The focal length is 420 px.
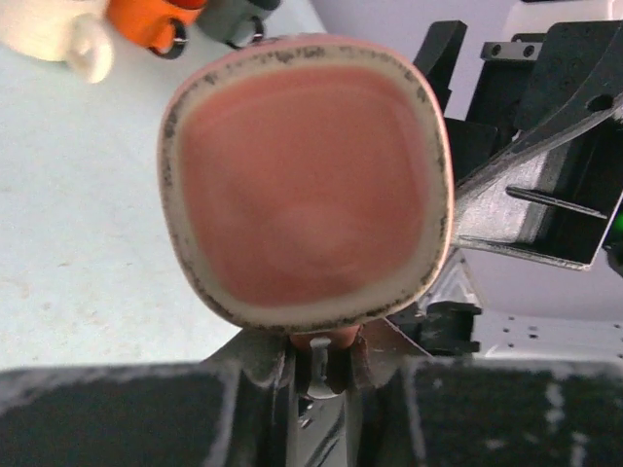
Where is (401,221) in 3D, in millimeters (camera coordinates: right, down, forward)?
(18, -2, 81)

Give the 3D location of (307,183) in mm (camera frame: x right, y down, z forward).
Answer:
(-1, -10, 80)

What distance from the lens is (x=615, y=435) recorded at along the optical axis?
0.030 meters

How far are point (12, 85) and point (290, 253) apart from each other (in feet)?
1.384

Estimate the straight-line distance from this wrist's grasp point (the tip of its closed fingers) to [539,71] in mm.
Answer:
142

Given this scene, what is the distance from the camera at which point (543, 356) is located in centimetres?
45.3

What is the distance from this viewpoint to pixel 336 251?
8.3cm

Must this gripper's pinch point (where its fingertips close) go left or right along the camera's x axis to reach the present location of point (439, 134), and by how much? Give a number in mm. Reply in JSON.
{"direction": "right", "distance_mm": 17}

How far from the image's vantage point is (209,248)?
0.083 m

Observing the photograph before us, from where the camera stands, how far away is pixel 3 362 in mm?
330

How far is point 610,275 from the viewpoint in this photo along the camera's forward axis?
685 mm

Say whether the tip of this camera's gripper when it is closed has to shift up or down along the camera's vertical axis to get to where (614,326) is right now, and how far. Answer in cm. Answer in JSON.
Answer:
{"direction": "down", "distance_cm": 8.5}

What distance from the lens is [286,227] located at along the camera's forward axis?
0.269 ft

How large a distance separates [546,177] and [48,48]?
0.431 m

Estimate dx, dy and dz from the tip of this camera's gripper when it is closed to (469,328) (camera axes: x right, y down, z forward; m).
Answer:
(0.188, 0.098, 0.353)

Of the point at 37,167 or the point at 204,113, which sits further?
the point at 37,167

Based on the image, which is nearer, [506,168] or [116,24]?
[506,168]

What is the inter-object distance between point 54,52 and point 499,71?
39.0 cm

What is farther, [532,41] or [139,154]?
[139,154]

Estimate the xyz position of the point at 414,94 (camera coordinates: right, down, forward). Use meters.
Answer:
(0.019, -0.025, 0.075)

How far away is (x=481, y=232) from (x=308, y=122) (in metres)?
0.101

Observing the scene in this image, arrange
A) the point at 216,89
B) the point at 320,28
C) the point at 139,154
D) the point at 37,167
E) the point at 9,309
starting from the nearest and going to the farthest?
the point at 216,89 < the point at 9,309 < the point at 37,167 < the point at 139,154 < the point at 320,28

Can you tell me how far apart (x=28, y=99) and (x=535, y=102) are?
418mm

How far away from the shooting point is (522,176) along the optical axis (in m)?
0.153

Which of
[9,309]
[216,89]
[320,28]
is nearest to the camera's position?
[216,89]

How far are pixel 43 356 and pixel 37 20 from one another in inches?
10.97

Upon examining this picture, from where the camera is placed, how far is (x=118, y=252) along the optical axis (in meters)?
0.406
